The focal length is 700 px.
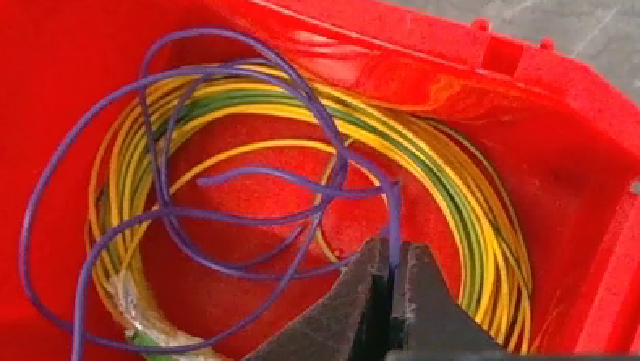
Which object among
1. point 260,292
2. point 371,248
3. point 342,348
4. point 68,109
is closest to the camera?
point 342,348

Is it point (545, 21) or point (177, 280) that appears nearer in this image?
point (545, 21)

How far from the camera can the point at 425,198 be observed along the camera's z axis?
21.3 centimetres

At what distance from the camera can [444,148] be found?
203 millimetres

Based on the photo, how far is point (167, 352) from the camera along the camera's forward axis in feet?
0.693

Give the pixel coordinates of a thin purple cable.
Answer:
(198, 206)

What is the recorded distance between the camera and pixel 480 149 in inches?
8.18

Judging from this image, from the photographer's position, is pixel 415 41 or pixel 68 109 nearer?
pixel 415 41

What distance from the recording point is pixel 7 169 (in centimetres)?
19.4

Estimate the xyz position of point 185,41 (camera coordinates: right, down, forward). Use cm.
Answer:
(-4.0, -4.2, 22.0)

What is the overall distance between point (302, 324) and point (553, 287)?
4.73 inches

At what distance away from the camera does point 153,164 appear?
0.222 metres

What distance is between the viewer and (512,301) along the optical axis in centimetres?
19.6

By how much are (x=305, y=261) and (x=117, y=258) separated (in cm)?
5.5

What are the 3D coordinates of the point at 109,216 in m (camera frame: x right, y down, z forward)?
(-0.062, 0.011, 0.223)

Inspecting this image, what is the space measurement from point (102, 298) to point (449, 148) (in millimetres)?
113

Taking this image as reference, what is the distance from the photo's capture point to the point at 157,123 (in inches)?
8.80

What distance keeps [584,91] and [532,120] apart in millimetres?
24
